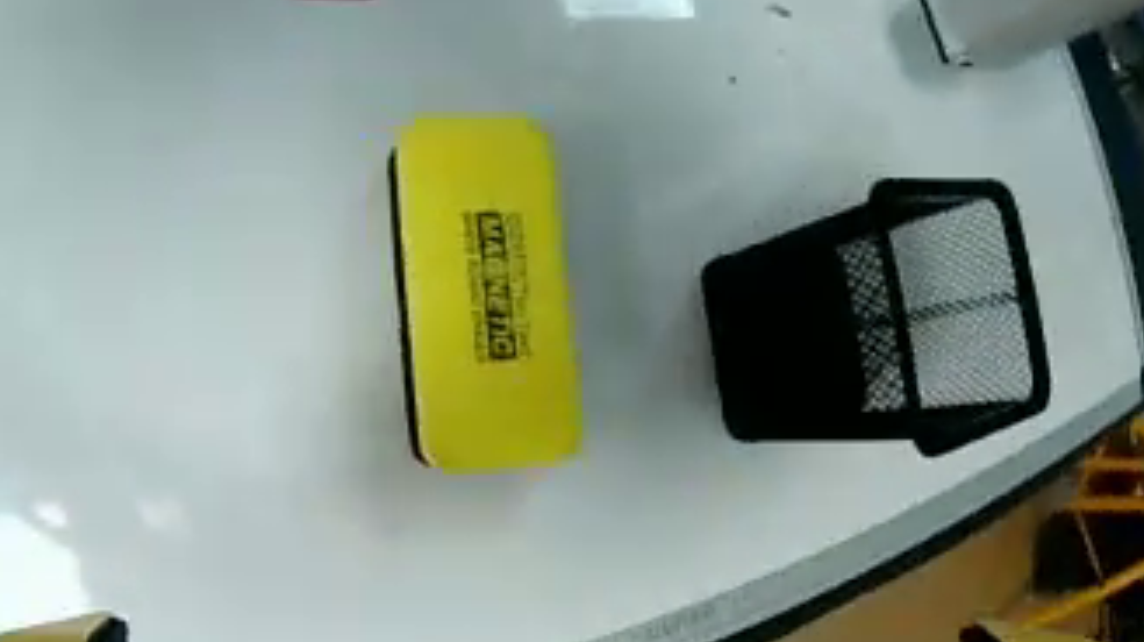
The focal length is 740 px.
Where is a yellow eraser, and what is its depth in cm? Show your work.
Pixel: (493, 378)
Endpoints: (469, 116), (498, 468)
Size in the image = √((498 − 469)² + (468 − 116)²) = 353 px
Real size ≈ 10.8 cm
Depth = focal length × real size / size in the image = 740 × 10.8 / 353 = 22.6 cm
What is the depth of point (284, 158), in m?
0.229
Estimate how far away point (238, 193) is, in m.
0.222
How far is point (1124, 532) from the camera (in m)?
1.370
